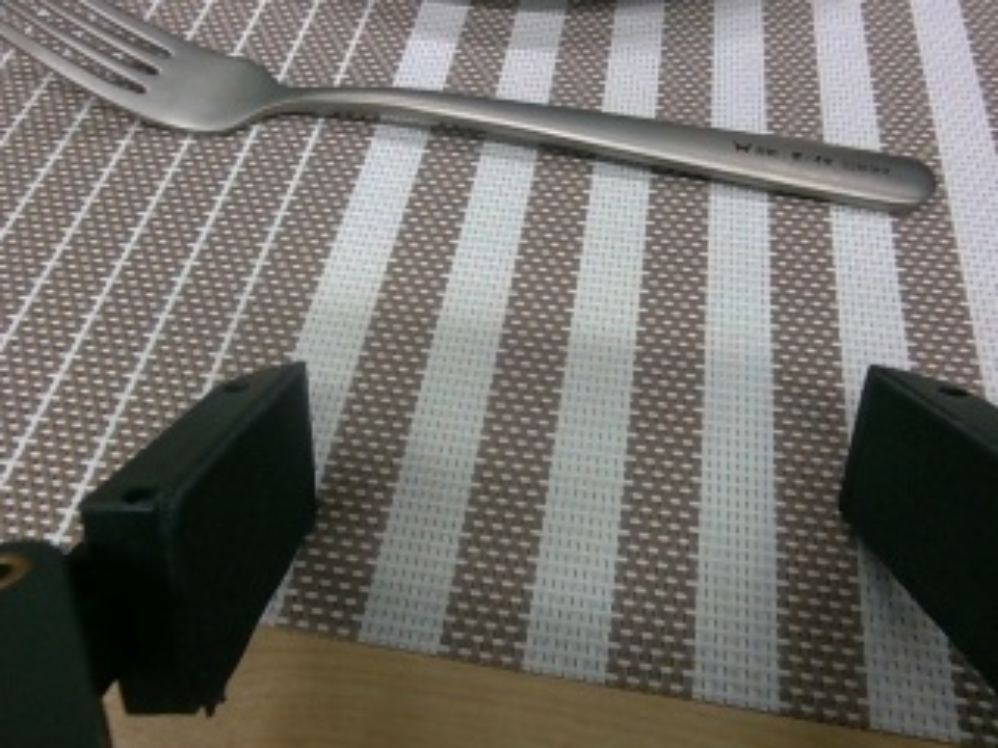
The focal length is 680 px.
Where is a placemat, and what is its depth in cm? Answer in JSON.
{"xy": [587, 331], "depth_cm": 11.5}
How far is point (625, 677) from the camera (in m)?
0.090
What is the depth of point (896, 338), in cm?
11.4
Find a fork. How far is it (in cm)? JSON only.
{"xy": [191, 88], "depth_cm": 14.1}
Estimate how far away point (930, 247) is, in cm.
12.3
